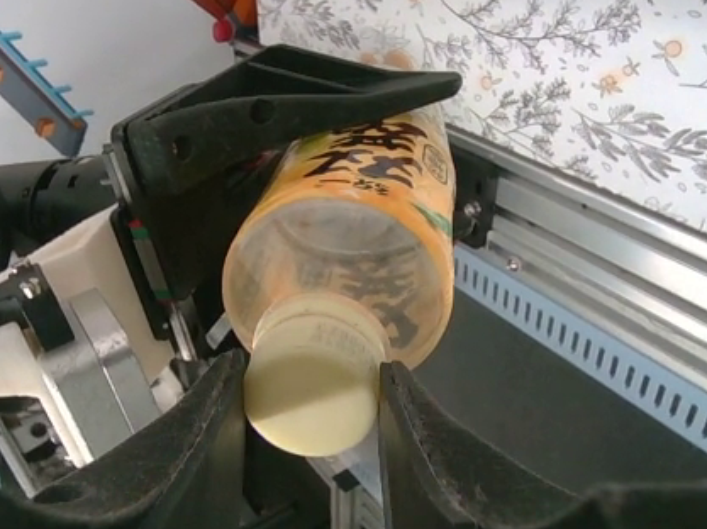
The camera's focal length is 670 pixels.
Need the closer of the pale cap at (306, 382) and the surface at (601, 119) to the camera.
The nearer one is the pale cap at (306, 382).

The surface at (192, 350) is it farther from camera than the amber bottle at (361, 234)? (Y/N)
Y.

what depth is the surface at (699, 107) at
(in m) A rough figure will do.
It's roughly 0.35 metres from the lens.

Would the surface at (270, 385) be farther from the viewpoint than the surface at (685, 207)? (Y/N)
N.

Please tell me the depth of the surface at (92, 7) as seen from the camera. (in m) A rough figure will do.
0.66 metres from the camera.

